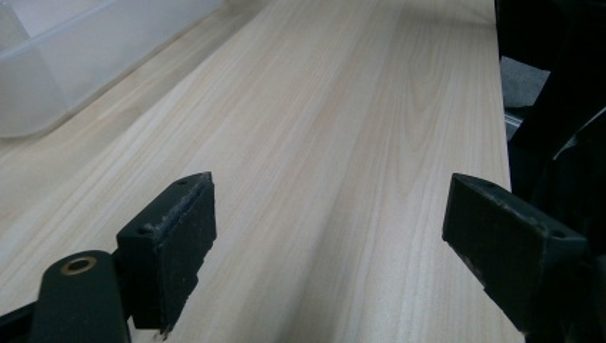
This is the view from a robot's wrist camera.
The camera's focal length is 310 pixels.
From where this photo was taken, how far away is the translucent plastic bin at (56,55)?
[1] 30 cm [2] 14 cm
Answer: 2
